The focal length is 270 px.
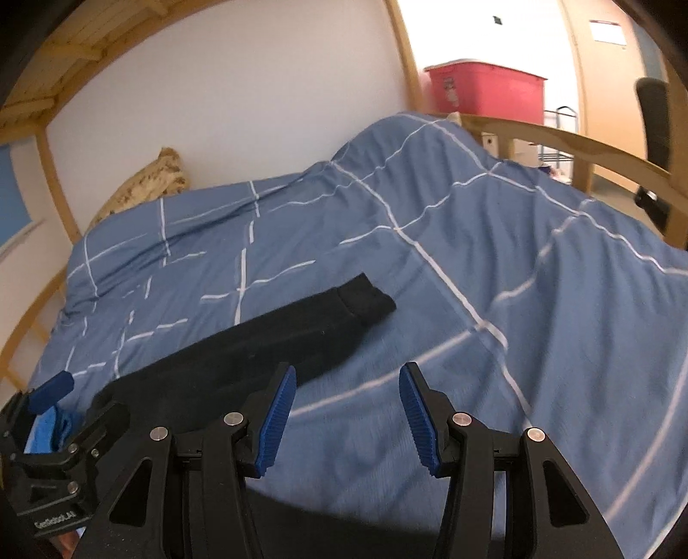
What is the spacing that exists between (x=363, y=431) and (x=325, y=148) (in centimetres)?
111.8

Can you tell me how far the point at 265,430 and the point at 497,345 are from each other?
245 mm

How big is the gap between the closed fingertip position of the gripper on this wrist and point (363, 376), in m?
0.17

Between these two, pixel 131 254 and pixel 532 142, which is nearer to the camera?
pixel 532 142

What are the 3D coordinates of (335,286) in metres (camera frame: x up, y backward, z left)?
(0.016, -0.418, 0.018)

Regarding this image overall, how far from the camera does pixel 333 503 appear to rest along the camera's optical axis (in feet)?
0.57

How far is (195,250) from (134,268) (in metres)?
0.27

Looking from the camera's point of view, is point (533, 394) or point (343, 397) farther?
point (343, 397)

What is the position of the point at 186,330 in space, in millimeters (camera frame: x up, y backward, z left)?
(-60, -418, 290)

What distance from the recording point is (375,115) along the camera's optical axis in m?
0.99

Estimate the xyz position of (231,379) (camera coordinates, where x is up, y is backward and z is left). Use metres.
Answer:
(-0.105, -0.305, 0.147)

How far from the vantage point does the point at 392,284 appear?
1.275 feet

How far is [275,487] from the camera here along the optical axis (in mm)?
200

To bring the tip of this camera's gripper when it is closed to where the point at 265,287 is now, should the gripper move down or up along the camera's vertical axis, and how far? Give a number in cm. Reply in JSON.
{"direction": "up", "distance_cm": 5.4}

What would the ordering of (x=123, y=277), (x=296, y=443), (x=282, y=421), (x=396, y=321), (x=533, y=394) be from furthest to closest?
(x=123, y=277) → (x=396, y=321) → (x=296, y=443) → (x=533, y=394) → (x=282, y=421)

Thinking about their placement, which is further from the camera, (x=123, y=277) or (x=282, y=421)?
(x=123, y=277)

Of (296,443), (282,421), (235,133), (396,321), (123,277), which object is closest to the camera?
(282,421)

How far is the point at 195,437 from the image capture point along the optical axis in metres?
0.07

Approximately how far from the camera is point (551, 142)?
425 millimetres

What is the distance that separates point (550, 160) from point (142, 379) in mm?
2108

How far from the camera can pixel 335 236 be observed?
0.53 m

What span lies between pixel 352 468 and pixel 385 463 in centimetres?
3.0

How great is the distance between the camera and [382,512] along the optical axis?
0.521 ft

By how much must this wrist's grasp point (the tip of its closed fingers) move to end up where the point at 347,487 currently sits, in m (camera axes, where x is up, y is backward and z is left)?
(-0.124, -0.053, 0.001)

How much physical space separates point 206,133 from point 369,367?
115.3 centimetres

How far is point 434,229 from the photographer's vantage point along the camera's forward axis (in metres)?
0.47

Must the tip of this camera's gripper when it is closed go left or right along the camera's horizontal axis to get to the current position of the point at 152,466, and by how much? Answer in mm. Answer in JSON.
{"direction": "left", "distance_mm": 56}
